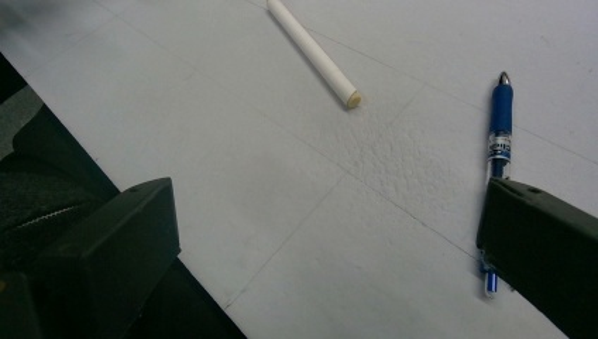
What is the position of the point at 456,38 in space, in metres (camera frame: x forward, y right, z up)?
(0.241, 0.125, 0.103)

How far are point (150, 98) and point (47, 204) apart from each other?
10.7 cm

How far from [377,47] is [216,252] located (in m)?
0.197

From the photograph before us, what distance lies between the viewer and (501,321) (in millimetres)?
148

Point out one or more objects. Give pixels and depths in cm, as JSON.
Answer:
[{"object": "white stick", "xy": [315, 50], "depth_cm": 24.5}, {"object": "blue pen", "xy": [499, 130], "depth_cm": 18.7}]

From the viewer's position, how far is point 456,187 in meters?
0.183

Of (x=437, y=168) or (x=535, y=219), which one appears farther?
(x=437, y=168)

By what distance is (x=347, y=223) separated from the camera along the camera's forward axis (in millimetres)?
181

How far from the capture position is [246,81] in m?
0.249

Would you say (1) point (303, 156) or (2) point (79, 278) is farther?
(1) point (303, 156)

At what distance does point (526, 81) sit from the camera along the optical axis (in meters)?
0.213

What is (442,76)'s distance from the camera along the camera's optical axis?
225mm

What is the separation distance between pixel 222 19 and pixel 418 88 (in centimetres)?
19.6

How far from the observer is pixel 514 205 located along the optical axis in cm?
7.7

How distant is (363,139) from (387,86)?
5.0 centimetres

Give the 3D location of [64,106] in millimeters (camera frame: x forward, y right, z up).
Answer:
(265, -204, 54)

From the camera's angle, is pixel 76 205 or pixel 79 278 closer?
pixel 79 278

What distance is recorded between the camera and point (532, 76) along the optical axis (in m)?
0.214
